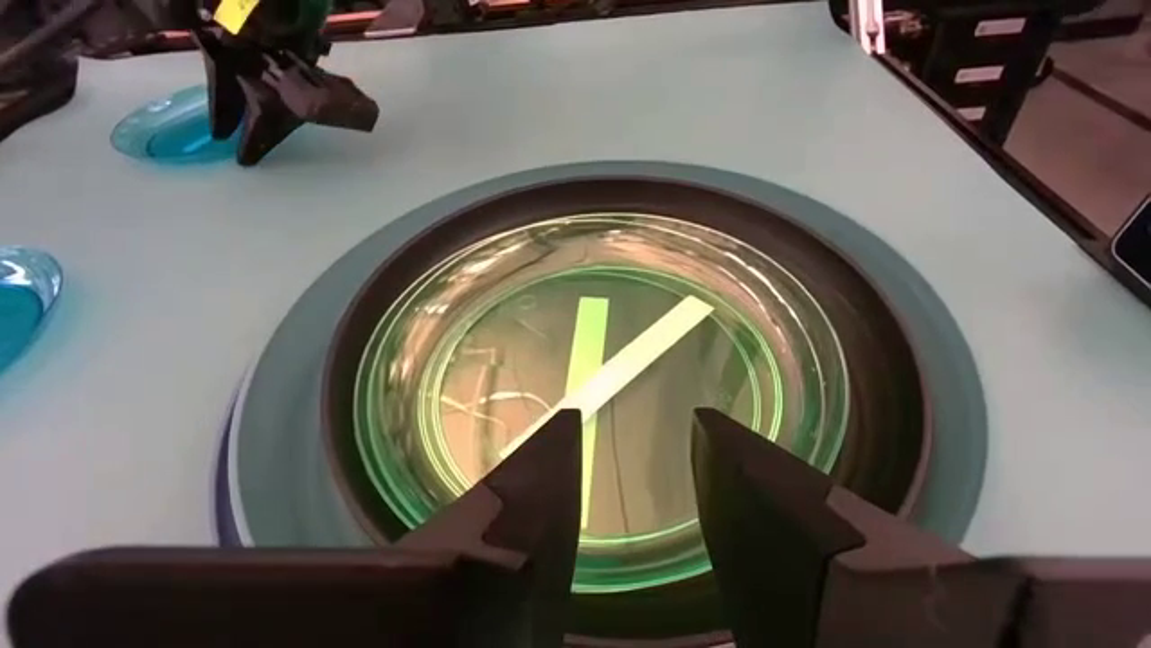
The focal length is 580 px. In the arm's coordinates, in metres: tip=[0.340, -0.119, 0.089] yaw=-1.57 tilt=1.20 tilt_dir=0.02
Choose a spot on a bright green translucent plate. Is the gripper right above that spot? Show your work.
Bright green translucent plate: pixel (594, 396)
Going straight down, the gripper lands at: (631, 578)
Gap right in the picture ≈ -0.009 m
Gap up in the picture ≈ 0.065 m
Picture right, in the arm's axes = (cos(yaw), sin(yaw)) = (cos(-1.57), sin(-1.57)) = (0.001, -1.000)
Picture up, in the arm's axes = (-sin(yaw), cos(yaw)) = (1.000, 0.001)
Move = gap right × picture right + gap up × picture up = -0.009 × (0.001, -1.000) + 0.065 × (1.000, 0.001) = (0.065, 0.009) m
Goal = tip + move = (0.340, -0.119) + (0.065, 0.009) = (0.405, -0.110) m
Distance to move = √(0.065² + 0.009²) = 0.066 m
Lined up (within 0.02 m)? 0.066 ≥ 0.02, so no
